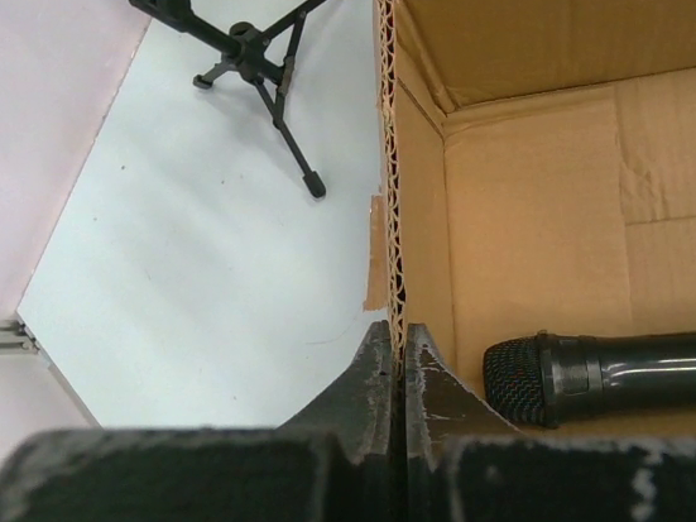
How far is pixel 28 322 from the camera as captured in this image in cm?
68.5

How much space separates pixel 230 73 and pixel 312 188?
16.9cm

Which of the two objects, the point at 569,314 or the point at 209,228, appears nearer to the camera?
the point at 569,314

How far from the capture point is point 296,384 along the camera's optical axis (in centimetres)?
46.3

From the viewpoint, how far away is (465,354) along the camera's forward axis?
311mm

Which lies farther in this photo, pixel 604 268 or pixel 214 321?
pixel 214 321

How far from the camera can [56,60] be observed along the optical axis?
597 millimetres

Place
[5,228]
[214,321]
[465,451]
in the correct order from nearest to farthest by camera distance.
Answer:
[465,451] → [214,321] → [5,228]

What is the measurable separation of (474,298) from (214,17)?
419mm

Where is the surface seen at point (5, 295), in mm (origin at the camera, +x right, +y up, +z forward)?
(-411, -42, 702)

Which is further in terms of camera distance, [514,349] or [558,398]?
[514,349]

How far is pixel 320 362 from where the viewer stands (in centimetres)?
45.2

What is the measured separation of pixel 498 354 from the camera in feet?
0.92

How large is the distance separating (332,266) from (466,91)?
0.19 m

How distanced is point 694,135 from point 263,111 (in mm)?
360

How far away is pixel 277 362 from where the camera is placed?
0.48 metres

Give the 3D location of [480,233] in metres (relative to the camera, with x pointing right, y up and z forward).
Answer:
(0.080, 0.017, 0.321)

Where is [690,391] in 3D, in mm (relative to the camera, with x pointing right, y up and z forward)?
(161, -61, 238)

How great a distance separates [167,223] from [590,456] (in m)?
0.57

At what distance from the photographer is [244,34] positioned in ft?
1.45

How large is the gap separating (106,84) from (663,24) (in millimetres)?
581

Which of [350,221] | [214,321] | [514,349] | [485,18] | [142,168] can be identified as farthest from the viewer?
[142,168]

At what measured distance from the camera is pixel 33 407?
0.66 metres
